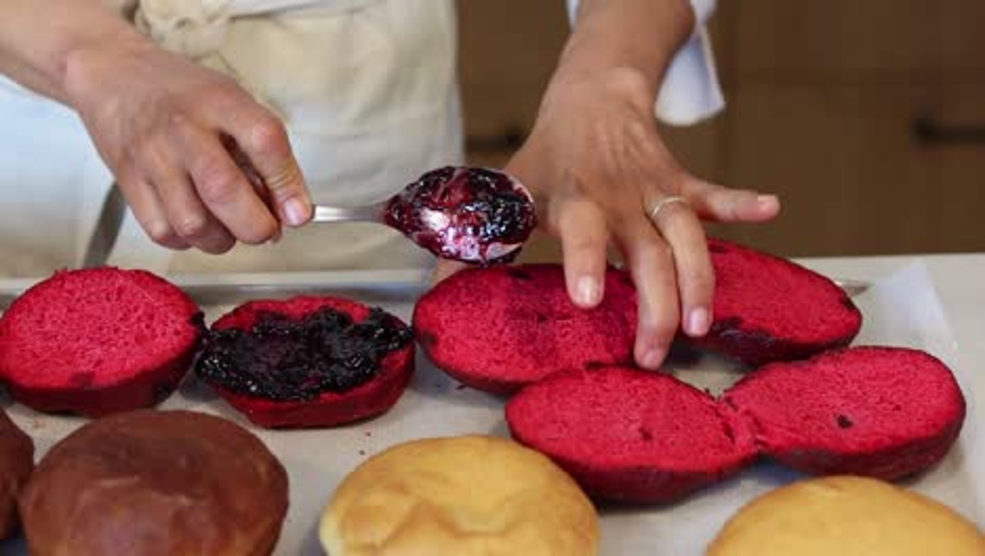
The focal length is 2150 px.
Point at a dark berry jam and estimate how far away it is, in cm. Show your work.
Pixel: (302, 354)
Edge pixels: (196, 367), (411, 338)
Size in the image = √((411 - 196)² + (367 - 338)²) = 217 px
True size ≈ 8.5 cm
Depth = focal length · true size / size in the image = 2150 · 8.5 / 217 = 84.2 cm
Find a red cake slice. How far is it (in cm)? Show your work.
Pixel: (630, 432)
Edge pixels: (506, 411), (754, 455)
Size in the image = √((754 - 506)² + (455 - 411)²) = 252 px
True size ≈ 9.5 cm
Depth = focal length · true size / size in the image = 2150 · 9.5 / 252 = 81.1 cm
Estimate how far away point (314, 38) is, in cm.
103.2
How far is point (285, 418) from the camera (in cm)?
83.0
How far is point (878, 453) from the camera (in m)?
0.80
